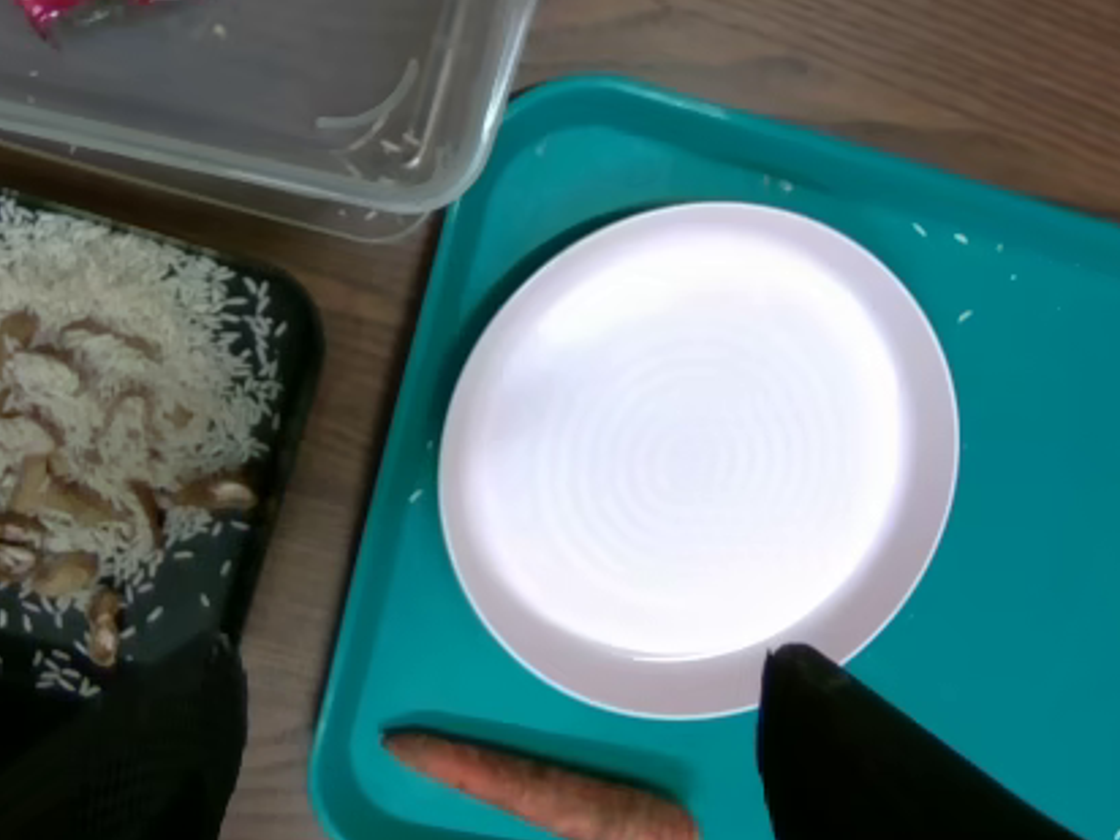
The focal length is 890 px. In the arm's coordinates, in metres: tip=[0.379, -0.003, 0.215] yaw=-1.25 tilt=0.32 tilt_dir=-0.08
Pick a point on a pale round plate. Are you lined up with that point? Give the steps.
Pale round plate: at (700, 474)
Spot straight below the gripper: (422, 365)
Offset right in the image ≈ 0.100 m
Offset up in the image ≈ -0.041 m
Image right, in the arm's axes = (cos(yaw), sin(yaw)) = (cos(-1.25), sin(-1.25)) = (0.315, -0.949)
Image up, in the arm's axes = (-sin(yaw), cos(yaw)) = (0.949, 0.315)
Move = offset right × image right + offset up × image up = 0.100 × (0.315, -0.949) + (-0.041) × (0.949, 0.315) = (-0.007, -0.108) m
Target = tip + move = (0.379, -0.003) + (-0.007, -0.108) = (0.372, -0.111) m
Length of the move = √((-0.007)² + (-0.108)²) = 0.108 m
Lined up (within 0.02 m)? 0.108 ≥ 0.02, so no
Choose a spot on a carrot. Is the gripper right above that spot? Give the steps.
Carrot: at (602, 814)
Spot straight below the gripper: (422, 365)
Offset right in the image ≈ 0.066 m
Offset up in the image ≈ -0.167 m
Image right, in the arm's axes = (cos(yaw), sin(yaw)) = (cos(-1.25), sin(-1.25)) = (0.315, -0.949)
Image up, in the arm's axes = (-sin(yaw), cos(yaw)) = (0.949, 0.315)
Move = offset right × image right + offset up × image up = 0.066 × (0.315, -0.949) + (-0.167) × (0.949, 0.315) = (-0.138, -0.115) m
Target = tip + move = (0.379, -0.003) + (-0.138, -0.115) = (0.241, -0.118) m
Length of the move = √((-0.138)² + (-0.115)²) = 0.180 m
Lined up (within 0.02 m)? 0.180 ≥ 0.02, so no
